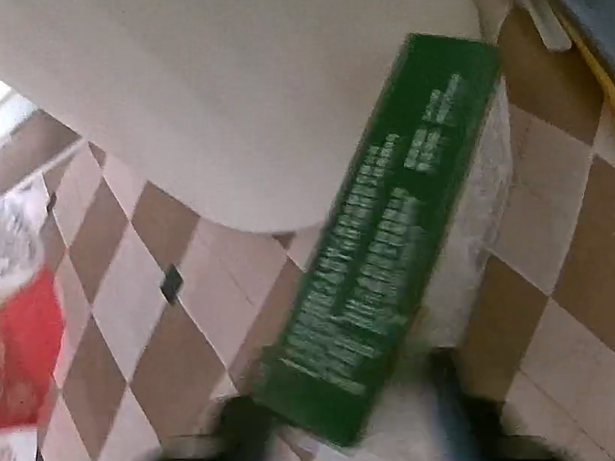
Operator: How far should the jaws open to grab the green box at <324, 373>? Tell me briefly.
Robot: 2.3 cm, roughly.
